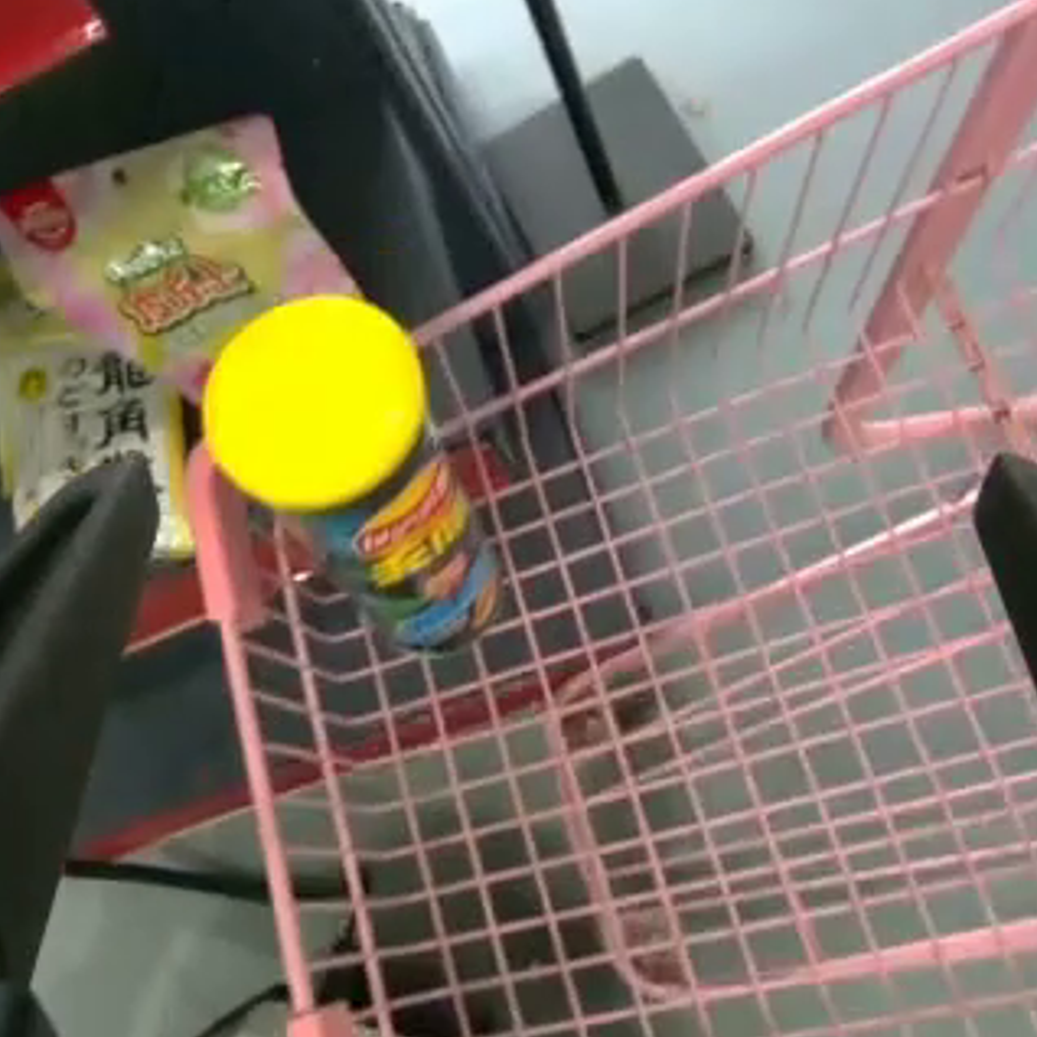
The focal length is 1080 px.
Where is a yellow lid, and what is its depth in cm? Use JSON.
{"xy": [311, 402], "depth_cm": 33.0}
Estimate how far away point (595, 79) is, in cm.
132.2
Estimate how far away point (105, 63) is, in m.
0.691
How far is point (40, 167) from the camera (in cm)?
74.2
